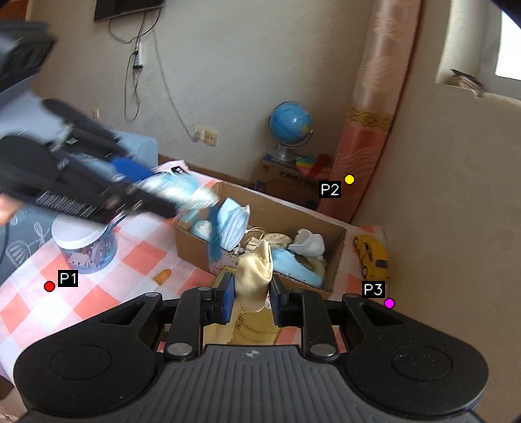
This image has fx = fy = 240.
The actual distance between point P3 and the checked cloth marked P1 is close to 22 inches.
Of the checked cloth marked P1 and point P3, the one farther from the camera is point P3.
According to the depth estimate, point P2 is 32 inches from the camera.
